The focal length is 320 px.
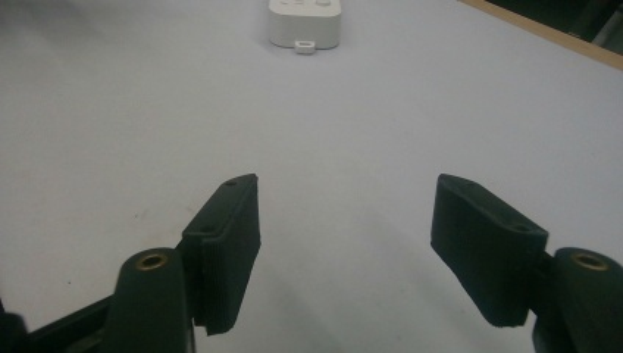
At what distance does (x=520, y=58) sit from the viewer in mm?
326

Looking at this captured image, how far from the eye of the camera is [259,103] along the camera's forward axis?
0.800ft

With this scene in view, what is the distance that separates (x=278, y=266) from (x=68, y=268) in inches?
3.90

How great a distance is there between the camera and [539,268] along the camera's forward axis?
0.068 metres

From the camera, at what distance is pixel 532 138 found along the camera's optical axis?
0.795 feet

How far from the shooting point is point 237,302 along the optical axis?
2.94 inches

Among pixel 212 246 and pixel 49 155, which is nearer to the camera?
pixel 212 246

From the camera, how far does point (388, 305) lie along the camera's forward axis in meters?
0.152

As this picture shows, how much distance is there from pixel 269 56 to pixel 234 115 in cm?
8.9

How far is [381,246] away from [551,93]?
0.790 ft

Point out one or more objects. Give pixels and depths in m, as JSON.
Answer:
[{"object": "power strip", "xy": [304, 22], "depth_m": 0.285}]

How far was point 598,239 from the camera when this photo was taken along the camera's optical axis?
0.612 feet

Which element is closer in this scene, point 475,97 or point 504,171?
point 504,171

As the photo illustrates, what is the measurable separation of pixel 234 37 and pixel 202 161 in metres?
0.165

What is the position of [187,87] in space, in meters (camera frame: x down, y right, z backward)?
(-0.070, -0.097, -0.251)

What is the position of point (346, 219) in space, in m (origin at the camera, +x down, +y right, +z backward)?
(0.025, 0.020, -0.181)

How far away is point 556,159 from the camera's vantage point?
0.229 metres

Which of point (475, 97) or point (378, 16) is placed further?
point (378, 16)
